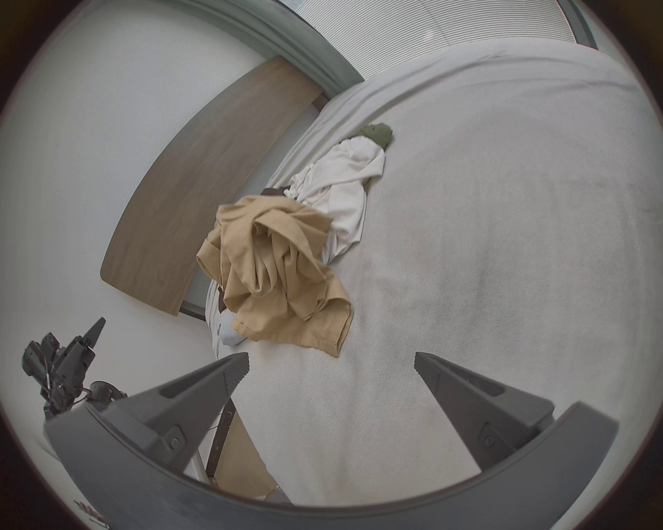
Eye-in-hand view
camera-to-point (x=278, y=270) minus camera-to-point (x=348, y=422)? Tell me briefly.
=> 6.1 centimetres more distance.
camera-to-point (x=226, y=333) minus camera-to-point (x=334, y=403)? Tell me briefly.
=> 15.0 centimetres more distance.
camera-to-point (x=341, y=178) minus camera-to-point (x=386, y=363)? Tell me briefly.
=> 11.8 centimetres more distance.
Need depth of point (x=211, y=312) from the camera. Answer in a sentence.
=> Its depth is about 58.9 centimetres.
how far is it point (x=278, y=270) to point (x=334, y=403)
Tell me briefly.
=> Around 15.7 centimetres.
